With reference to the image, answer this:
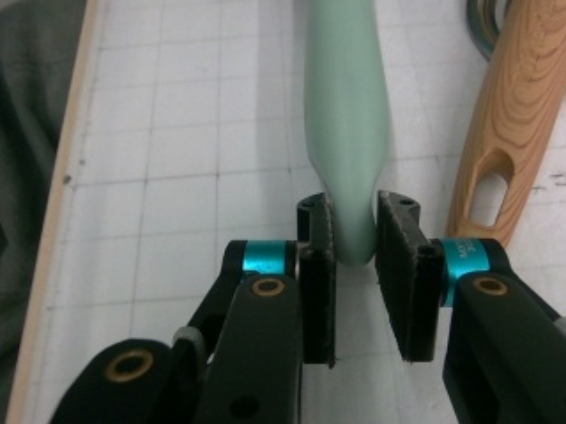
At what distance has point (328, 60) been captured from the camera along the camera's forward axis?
0.373ft

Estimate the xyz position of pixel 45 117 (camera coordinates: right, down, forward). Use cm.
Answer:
(-14.4, -5.8, 24.5)

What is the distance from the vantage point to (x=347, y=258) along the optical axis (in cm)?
9.6

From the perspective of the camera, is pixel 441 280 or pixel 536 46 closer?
pixel 441 280

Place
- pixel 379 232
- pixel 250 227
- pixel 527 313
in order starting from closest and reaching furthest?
pixel 527 313 < pixel 379 232 < pixel 250 227

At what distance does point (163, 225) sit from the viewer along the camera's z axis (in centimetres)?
12.2

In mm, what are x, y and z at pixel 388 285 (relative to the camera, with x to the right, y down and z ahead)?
(24, 17, 86)

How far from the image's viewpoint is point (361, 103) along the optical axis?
0.104m

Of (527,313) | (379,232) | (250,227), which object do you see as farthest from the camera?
(250,227)

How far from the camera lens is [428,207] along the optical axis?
115 mm

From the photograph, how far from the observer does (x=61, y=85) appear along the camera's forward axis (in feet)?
0.828

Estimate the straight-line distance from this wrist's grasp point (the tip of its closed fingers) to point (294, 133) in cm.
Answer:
4.2

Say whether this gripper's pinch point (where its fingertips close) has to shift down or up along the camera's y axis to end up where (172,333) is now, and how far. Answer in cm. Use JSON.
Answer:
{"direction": "down", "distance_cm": 2.6}

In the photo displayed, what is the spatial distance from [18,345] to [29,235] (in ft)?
0.189

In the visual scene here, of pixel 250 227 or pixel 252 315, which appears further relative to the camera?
pixel 250 227

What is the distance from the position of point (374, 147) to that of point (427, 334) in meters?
0.050

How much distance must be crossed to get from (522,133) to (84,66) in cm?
15.5

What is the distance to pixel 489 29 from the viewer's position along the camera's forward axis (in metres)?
0.132

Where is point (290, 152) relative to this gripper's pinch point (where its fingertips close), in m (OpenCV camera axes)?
(-0.015, -0.028, 0.016)

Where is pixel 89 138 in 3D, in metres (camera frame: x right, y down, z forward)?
(-0.066, -0.025, 0.137)

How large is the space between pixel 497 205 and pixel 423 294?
0.057 meters

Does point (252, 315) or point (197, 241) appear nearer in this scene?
point (252, 315)

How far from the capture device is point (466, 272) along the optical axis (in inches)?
2.70

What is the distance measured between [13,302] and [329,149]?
7.89 inches

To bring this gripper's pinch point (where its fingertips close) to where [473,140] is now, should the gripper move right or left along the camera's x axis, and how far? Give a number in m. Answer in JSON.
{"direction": "right", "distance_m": 0.039}

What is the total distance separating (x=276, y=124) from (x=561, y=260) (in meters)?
0.098

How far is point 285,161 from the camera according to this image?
126 millimetres
